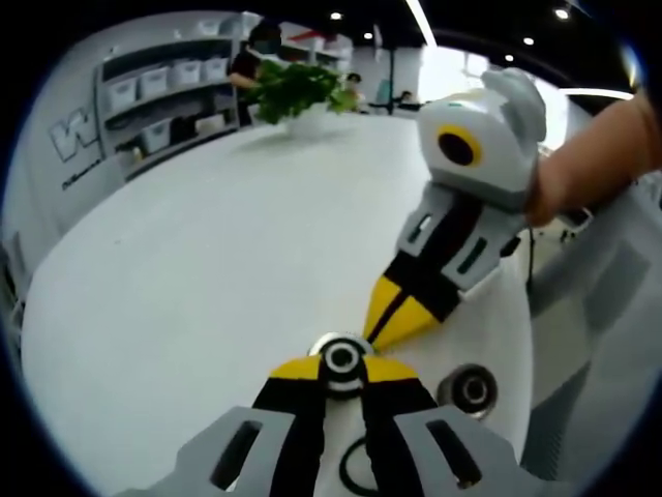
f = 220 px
Which is the closer of the two, the small metal wheel located at (341, 357) or point (463, 337)?

The small metal wheel located at (341, 357)

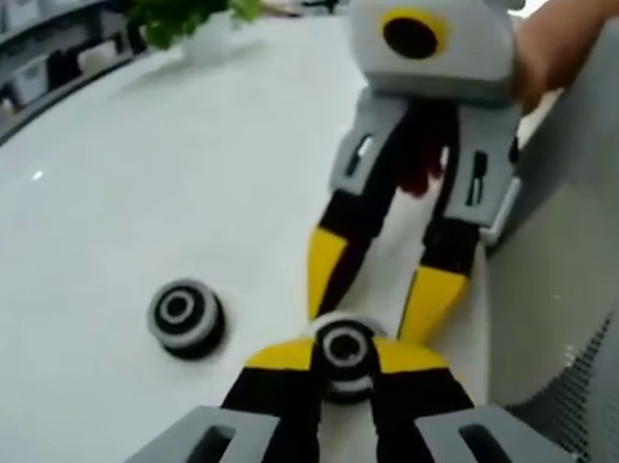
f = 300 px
Which is the closer of the two, the wheel located at (345, 355) or point (181, 257)?

The wheel located at (345, 355)

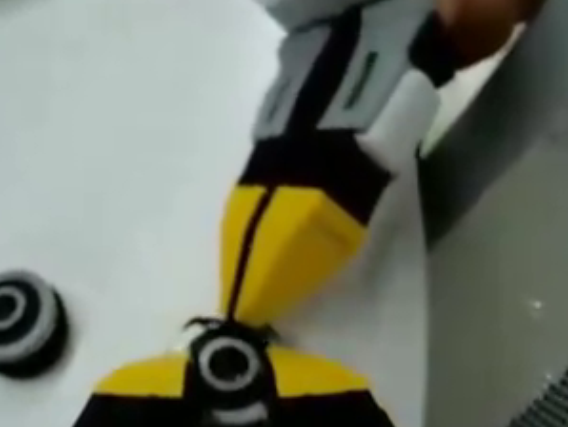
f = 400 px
Which is the closer of the two, the small metal wheel located at (227, 366) or point (201, 18)?

The small metal wheel located at (227, 366)

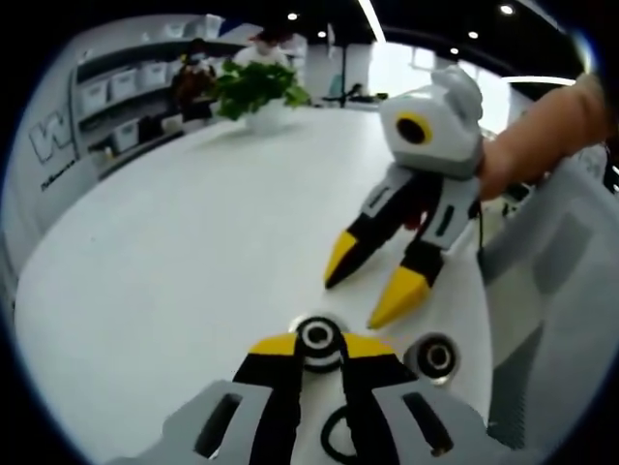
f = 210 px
Which is the closer of the two, point (366, 118) or the wheel located at (319, 339)?

The wheel located at (319, 339)

